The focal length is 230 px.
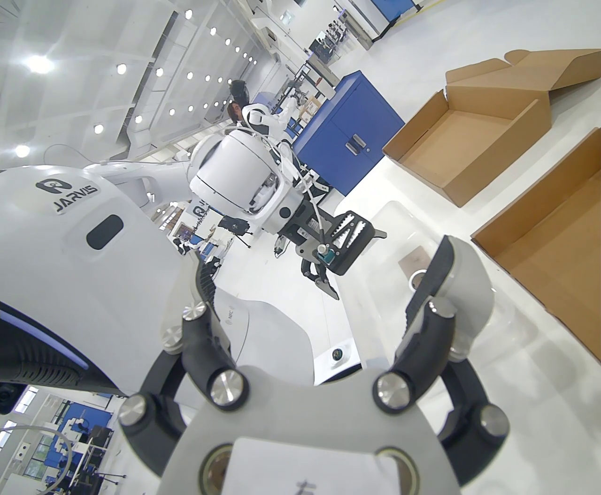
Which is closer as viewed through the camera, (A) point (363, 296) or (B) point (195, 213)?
(A) point (363, 296)

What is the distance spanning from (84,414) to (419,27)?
7526mm

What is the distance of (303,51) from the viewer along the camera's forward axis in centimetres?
518.5

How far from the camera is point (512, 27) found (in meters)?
1.70

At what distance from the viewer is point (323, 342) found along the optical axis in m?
1.43

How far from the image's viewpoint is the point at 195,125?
6.08 metres

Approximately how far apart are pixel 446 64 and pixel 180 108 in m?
5.84

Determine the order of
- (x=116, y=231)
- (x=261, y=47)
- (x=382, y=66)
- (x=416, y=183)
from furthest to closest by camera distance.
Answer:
(x=261, y=47)
(x=382, y=66)
(x=416, y=183)
(x=116, y=231)

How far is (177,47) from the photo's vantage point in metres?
4.37

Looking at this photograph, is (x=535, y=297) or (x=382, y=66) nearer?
(x=535, y=297)

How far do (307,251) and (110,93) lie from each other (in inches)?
221.95

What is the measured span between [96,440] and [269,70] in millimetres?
7782

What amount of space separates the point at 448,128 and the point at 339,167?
3.325ft

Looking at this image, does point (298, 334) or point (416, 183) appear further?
point (416, 183)

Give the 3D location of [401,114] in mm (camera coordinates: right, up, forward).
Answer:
(1024, 1312, 2396)

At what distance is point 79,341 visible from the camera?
234mm

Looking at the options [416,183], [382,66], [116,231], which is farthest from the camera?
[382,66]

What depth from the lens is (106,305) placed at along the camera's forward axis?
0.839ft

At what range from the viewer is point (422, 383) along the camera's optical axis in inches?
2.42

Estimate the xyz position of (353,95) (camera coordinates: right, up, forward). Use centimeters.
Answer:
(29.4, 87.3, 138.4)

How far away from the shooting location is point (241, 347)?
0.35 m

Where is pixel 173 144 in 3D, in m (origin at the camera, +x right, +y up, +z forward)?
(-3.488, 2.393, 5.703)

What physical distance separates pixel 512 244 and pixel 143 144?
6778 millimetres
